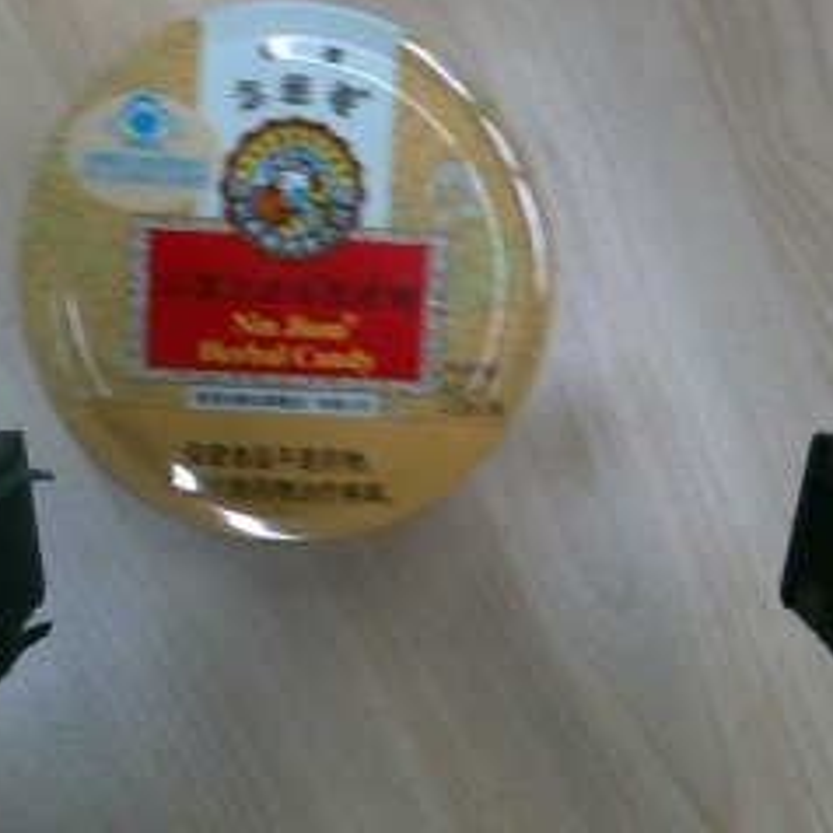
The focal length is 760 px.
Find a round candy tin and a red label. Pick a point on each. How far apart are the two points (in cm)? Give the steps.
Round candy tin: pixel (285, 271), depth ≈ 9.7 cm
Red label: pixel (250, 316), depth ≈ 9.8 cm
Offset in the image plane ≈ 0.7 cm
Depth offset = 9.8 − 9.7 = 0.1 cm
Distance = √(offset in the image plane² + depth offset²) = √(0.7² + 0.1²) = 0.7 cm
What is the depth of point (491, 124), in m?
0.097
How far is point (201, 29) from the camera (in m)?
0.094
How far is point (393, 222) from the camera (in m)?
0.097
